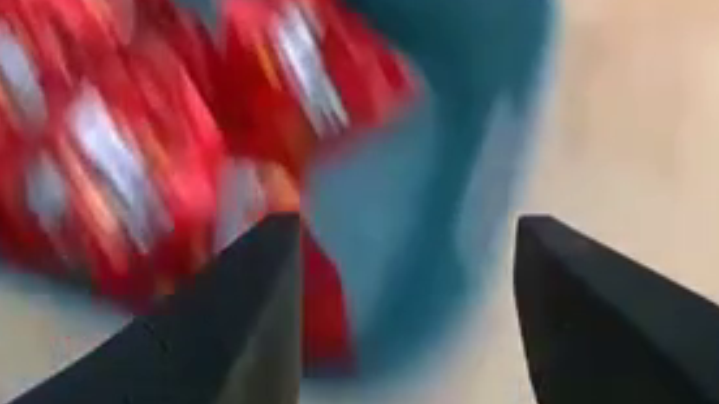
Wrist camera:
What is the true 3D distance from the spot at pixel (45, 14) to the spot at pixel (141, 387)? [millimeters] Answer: About 196 millimetres apart.
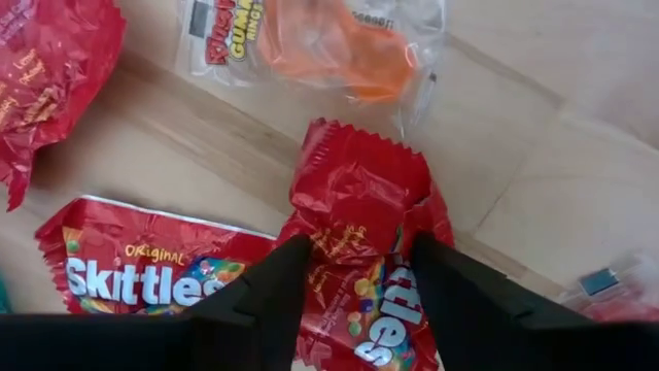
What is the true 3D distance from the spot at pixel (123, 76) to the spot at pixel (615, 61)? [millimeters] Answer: About 129 millimetres apart.
